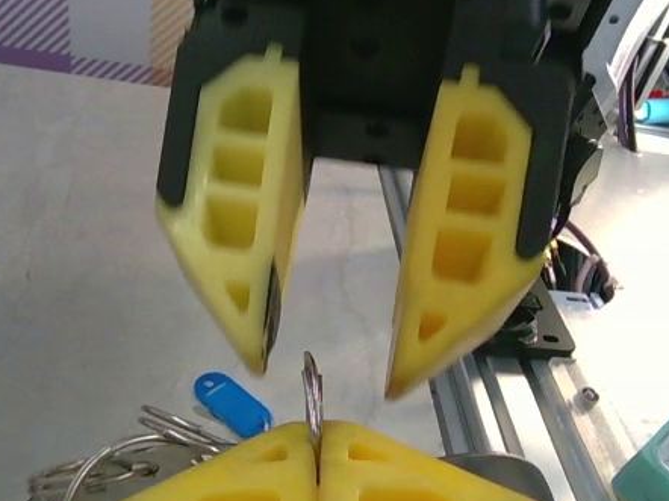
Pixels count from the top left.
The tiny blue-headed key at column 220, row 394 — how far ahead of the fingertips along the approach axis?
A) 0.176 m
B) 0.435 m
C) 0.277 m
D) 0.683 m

A

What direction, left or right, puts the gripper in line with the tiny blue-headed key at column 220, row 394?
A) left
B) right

A

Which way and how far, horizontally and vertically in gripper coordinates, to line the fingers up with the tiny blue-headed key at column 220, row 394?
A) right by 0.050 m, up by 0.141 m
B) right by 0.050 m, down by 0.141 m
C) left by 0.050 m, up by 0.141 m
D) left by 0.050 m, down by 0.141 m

D

